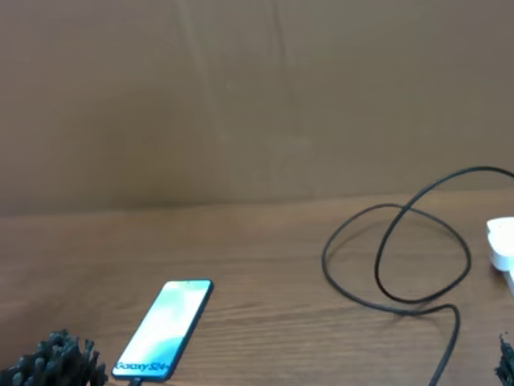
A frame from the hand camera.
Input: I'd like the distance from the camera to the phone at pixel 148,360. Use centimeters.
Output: The depth is 49.4 centimeters.
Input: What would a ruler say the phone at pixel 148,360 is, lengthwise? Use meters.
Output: 0.150 meters.
